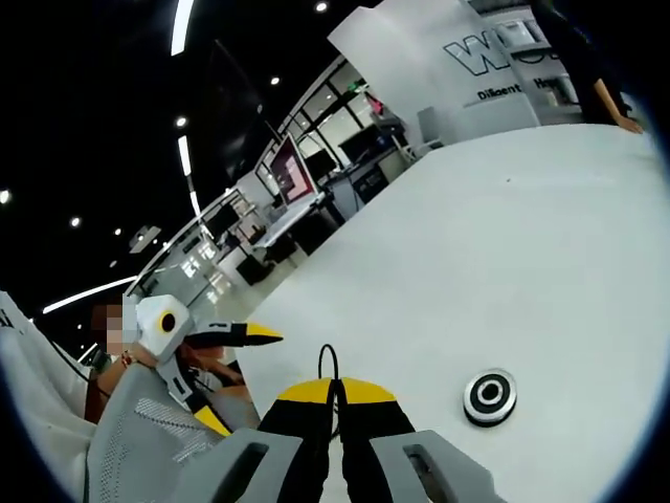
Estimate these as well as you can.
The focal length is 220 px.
Q: Please tell me the depth of point 429,362 as seen from the camera. Measure in metres. No need to be exact. Just the number.
A: 0.2
Q: I want the one farther from the camera, point 295,308 or point 290,116.
A: point 290,116
Q: Estimate the true distance between point 160,261 and point 290,116. Measure in metres. No need to be exact. Just the number.
A: 4.5
